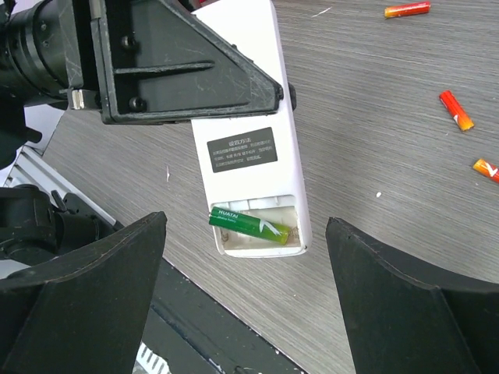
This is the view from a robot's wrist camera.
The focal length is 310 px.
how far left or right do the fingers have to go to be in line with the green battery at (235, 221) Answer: Left 0.5 centimeters.
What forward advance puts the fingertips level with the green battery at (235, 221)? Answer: 0.7 centimeters.
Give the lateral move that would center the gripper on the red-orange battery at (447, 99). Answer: Right 18.7 centimeters.
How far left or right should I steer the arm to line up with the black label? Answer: Right 0.3 centimeters.
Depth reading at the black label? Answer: 15.4 centimeters.
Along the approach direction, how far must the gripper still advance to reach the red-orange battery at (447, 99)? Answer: 16.4 centimeters.
